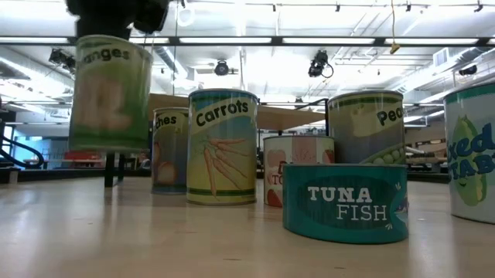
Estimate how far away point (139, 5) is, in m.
0.33
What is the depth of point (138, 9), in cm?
33.4
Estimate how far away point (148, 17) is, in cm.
34.5
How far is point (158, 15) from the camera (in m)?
0.34
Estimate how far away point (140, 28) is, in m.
0.37
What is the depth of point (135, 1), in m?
0.29
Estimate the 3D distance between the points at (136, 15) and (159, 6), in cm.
3.7
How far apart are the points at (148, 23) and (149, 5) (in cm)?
2.9
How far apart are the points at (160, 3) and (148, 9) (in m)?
0.02
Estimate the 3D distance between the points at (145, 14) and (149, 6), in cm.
1.5
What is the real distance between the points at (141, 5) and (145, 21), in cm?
2.3
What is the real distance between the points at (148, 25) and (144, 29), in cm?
1.8
